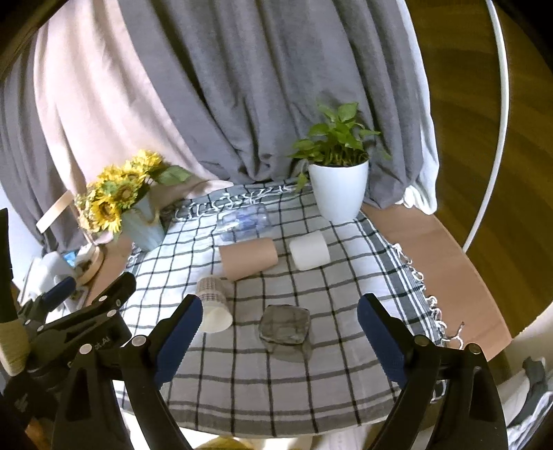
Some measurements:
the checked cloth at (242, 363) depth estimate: 0.290 meters.
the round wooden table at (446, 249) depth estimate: 0.371 meters.
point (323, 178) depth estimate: 0.422 meters.
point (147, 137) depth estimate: 0.466 meters.
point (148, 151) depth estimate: 0.482 meters.
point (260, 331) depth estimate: 0.246 meters.
